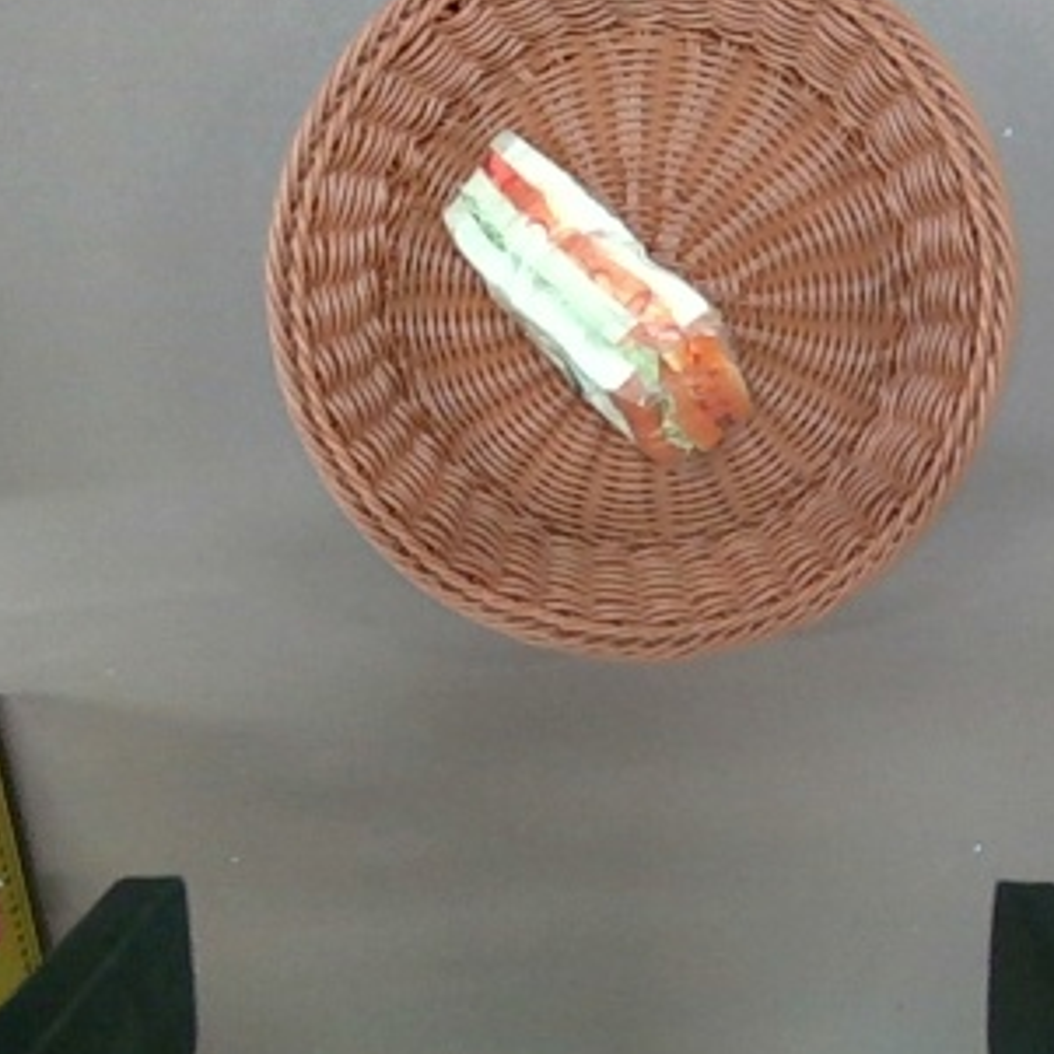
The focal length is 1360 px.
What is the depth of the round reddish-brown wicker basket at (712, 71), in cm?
53.3
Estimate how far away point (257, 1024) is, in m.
0.653
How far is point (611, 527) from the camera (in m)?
0.594
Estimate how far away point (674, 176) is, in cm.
56.9
